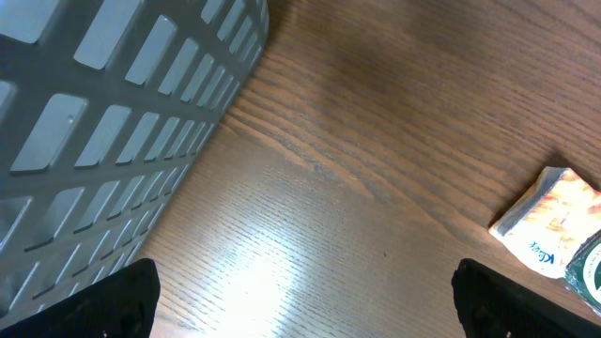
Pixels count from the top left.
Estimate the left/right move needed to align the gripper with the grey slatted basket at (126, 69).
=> 6.7 centimetres to the left.
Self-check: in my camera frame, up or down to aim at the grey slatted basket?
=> Up.
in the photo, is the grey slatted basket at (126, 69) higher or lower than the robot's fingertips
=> Higher.
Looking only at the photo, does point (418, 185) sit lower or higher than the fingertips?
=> Higher.
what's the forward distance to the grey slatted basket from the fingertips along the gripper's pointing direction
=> 5.0 centimetres.
